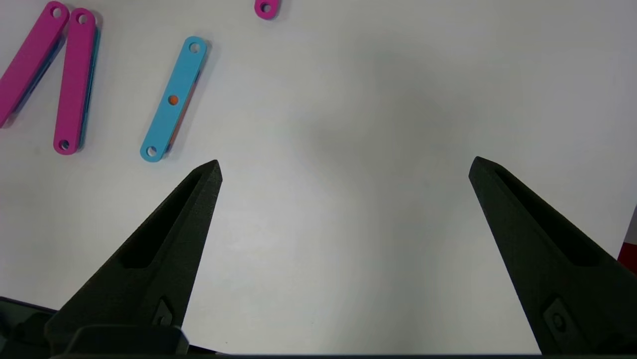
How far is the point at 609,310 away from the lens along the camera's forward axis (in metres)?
0.067

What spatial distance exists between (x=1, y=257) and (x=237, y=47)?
0.977 feet

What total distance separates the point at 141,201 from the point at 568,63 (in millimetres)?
434

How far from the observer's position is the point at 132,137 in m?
0.302

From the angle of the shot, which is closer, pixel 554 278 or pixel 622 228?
pixel 554 278

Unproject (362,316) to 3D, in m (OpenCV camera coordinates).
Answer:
(0.041, 0.132, 0.321)

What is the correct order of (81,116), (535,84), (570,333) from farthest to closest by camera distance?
(535,84) → (81,116) → (570,333)

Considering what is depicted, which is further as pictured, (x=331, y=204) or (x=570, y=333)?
(x=331, y=204)

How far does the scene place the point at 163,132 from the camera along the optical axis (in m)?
0.291

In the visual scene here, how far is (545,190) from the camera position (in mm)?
319

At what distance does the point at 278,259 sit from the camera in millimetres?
314

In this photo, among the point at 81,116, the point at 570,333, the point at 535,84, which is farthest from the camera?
the point at 535,84

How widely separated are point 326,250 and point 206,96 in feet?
0.606

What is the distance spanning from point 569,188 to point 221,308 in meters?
0.365

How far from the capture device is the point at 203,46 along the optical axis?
0.287 m

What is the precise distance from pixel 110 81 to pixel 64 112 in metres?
0.048

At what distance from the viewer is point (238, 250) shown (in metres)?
0.313

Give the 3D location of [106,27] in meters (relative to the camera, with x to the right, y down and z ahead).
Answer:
(-0.197, -0.143, 0.295)

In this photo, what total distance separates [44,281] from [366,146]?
1.096 feet

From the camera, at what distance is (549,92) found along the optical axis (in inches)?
12.39

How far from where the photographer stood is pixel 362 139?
0.310 metres

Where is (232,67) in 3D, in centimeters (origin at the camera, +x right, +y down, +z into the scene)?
(-8.3, -10.8, 30.1)
